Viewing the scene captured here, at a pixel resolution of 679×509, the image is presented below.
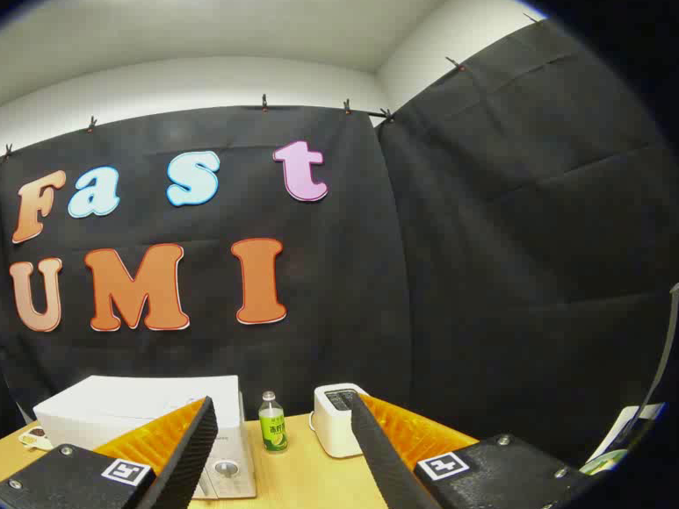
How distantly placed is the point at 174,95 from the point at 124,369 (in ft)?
4.379

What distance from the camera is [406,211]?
106.6 centimetres

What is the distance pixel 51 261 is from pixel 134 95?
91.9 cm

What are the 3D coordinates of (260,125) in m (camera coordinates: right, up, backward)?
(-0.283, 0.593, -0.979)

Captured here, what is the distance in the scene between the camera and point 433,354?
2.899ft

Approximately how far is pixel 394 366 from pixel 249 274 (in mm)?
638

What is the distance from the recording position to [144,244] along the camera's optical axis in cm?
72.9

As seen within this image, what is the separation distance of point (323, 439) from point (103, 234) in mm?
964

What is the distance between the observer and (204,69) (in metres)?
1.050

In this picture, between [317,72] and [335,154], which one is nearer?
[335,154]

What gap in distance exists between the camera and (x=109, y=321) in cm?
63.1

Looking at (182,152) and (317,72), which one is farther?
(317,72)

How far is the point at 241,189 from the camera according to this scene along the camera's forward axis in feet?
2.909

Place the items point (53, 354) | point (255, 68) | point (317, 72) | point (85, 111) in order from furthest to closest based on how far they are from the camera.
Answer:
point (317, 72) > point (255, 68) > point (85, 111) > point (53, 354)

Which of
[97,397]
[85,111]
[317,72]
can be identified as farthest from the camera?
[317,72]

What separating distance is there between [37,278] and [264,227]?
0.866m

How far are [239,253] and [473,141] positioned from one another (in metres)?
0.881

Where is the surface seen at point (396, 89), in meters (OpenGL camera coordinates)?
(0.518, 1.422, -1.794)

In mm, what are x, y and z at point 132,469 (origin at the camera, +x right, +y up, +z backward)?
(-61, -80, -45)

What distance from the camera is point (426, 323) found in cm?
93.4

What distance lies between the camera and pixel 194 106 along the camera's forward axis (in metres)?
0.980

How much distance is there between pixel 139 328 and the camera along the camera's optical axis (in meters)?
0.668

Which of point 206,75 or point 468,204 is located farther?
point 206,75
